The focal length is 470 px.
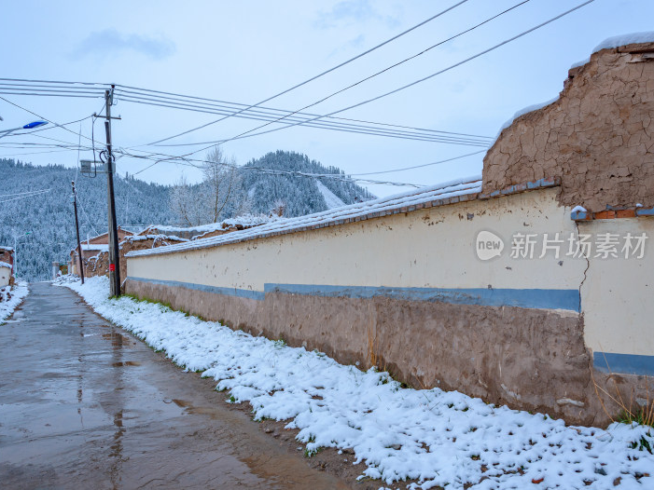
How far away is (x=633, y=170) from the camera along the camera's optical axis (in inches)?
154

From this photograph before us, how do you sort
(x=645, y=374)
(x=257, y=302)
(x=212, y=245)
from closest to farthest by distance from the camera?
1. (x=645, y=374)
2. (x=257, y=302)
3. (x=212, y=245)

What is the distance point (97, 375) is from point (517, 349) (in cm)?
659

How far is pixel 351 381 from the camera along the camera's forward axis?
6.20 m

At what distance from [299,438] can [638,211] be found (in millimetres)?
3698

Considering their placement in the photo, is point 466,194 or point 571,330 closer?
point 571,330

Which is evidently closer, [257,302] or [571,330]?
[571,330]

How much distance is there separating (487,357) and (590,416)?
1037 millimetres

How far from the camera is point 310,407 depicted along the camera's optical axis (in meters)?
5.49

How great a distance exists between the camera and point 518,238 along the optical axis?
460cm

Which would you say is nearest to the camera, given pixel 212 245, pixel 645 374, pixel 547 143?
pixel 645 374

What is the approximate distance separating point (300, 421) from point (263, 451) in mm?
656

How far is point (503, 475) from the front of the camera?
11.8 feet

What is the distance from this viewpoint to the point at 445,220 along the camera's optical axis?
5382mm

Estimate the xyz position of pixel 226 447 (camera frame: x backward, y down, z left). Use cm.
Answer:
(-469, 205, 102)

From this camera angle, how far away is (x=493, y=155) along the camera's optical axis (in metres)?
4.86

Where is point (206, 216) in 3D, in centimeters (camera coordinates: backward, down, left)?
(-4952, -304, 1288)

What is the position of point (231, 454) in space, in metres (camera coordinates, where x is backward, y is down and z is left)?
(-4.52, 2.04, 0.93)

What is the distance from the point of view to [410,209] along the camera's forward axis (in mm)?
5698

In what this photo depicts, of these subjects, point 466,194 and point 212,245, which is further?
point 212,245

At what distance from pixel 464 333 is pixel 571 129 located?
225cm

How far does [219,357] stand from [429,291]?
447 cm

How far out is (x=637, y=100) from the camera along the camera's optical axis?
12.8 ft
